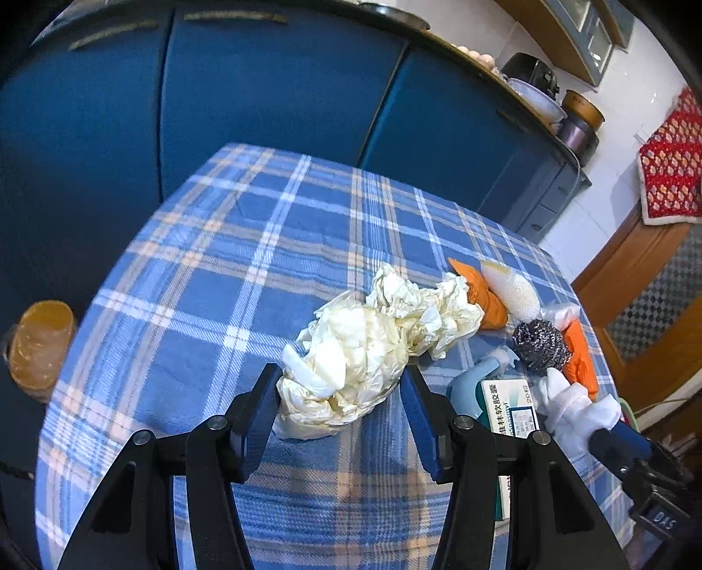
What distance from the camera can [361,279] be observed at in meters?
0.194

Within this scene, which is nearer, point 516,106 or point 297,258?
point 297,258

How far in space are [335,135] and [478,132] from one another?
1.186 feet

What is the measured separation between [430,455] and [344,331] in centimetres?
5.5

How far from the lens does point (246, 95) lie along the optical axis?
1.006 feet

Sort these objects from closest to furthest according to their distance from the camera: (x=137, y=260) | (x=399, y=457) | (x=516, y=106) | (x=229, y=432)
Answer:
(x=229, y=432) → (x=399, y=457) → (x=137, y=260) → (x=516, y=106)

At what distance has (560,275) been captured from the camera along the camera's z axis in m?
0.358

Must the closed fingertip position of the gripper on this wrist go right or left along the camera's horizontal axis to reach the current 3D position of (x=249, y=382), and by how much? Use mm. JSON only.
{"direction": "left", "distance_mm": 47}

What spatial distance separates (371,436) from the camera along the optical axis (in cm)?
12.6

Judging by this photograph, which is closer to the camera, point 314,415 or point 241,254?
point 314,415

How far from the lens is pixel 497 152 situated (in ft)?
1.879

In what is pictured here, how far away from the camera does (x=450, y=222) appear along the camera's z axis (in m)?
0.306

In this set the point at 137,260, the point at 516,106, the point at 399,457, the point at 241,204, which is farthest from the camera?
the point at 516,106

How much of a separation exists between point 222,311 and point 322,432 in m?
0.089

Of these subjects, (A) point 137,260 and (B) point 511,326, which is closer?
(A) point 137,260

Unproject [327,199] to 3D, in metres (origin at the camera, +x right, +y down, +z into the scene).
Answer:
(-0.017, -0.099, 0.253)

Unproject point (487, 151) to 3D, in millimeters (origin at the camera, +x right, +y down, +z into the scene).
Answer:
(374, -391, 560)

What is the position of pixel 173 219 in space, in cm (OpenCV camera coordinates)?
(-13.7, -6.4, 17.8)

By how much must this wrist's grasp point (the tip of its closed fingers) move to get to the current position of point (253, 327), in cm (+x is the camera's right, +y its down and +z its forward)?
(-5.1, -1.9, 1.5)

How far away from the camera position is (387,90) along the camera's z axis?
376mm

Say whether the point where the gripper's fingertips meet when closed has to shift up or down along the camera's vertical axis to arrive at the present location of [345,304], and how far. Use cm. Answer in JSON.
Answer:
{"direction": "up", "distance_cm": 3.3}

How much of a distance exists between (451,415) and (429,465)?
0.062 ft

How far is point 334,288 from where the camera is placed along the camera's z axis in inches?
7.15

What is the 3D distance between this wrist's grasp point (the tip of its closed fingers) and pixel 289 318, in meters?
0.048

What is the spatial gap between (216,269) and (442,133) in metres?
0.561

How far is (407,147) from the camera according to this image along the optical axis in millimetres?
497

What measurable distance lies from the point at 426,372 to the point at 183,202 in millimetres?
234
